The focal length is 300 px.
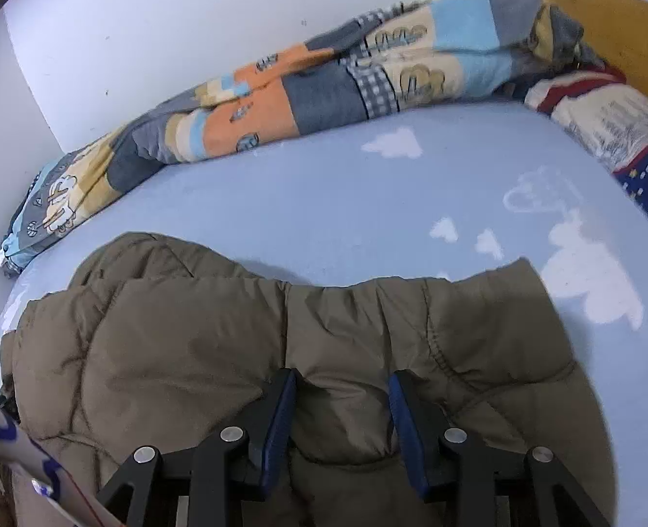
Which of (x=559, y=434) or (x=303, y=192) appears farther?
(x=303, y=192)

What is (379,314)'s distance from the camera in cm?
13.5

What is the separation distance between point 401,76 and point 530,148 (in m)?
0.237

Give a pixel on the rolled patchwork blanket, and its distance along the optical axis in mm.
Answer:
[297,95], 445 mm

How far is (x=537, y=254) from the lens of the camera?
215 millimetres

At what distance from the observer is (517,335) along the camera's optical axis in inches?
4.55

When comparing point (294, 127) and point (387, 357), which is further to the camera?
point (294, 127)

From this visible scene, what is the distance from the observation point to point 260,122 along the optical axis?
0.456 metres

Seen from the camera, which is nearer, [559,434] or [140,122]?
[559,434]

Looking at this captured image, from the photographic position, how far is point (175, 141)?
0.488 m

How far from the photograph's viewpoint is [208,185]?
441 mm

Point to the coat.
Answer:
[200,344]

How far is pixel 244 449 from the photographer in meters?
0.068

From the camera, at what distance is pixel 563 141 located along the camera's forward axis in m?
0.341

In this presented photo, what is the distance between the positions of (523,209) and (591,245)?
0.270 feet

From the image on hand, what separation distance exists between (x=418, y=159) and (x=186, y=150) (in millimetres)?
410

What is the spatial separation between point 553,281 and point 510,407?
14.4 centimetres

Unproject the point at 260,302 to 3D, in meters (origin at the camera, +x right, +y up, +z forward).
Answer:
(-0.032, -0.019, 0.147)

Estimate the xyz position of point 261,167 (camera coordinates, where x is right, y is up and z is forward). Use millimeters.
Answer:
(-94, 147, 433)
